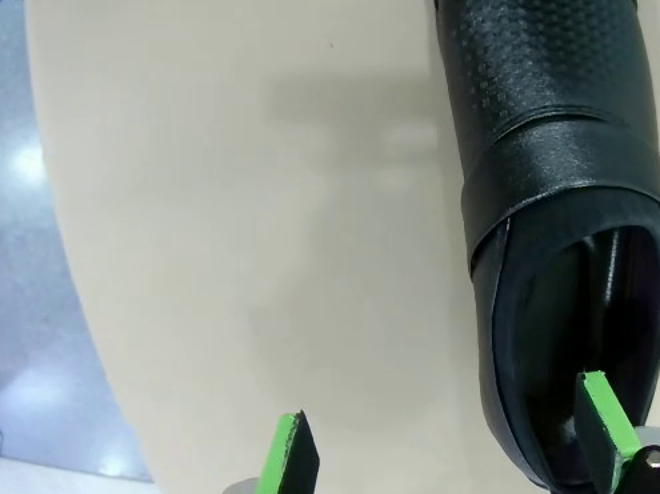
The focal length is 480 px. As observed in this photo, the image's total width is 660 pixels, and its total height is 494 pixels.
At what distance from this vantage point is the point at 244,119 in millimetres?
220

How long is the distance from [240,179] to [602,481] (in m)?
0.20

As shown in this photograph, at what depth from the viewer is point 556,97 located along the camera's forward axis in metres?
0.13

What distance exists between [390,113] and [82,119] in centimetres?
16.1

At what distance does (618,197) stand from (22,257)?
66.10 inches

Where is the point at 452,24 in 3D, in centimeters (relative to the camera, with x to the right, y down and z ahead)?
(4.2, -7.9, 15.5)

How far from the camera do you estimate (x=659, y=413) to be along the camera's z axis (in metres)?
0.23

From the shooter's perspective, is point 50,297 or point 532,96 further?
point 50,297

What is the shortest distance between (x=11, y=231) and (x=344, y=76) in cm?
156.2

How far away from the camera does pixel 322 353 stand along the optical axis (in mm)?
252

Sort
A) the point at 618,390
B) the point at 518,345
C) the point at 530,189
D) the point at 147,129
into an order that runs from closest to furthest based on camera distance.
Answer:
the point at 530,189, the point at 518,345, the point at 618,390, the point at 147,129

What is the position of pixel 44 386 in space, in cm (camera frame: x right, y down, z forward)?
(-109.4, 50.6, 156.6)

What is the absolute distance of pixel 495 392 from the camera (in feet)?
0.52

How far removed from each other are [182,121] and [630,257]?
206 millimetres

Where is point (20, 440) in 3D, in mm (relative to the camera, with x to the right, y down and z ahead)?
(-1396, 820, 1723)

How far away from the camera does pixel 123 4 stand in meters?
0.21

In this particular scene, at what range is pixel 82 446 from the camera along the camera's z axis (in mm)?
1638

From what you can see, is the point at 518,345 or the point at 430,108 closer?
the point at 518,345

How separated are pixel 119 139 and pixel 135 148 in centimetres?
1.1

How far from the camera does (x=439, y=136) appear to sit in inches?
8.24

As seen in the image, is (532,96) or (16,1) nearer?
(532,96)

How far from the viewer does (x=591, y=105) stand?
12.7cm

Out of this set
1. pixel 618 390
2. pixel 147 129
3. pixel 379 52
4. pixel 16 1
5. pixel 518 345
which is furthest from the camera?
pixel 16 1
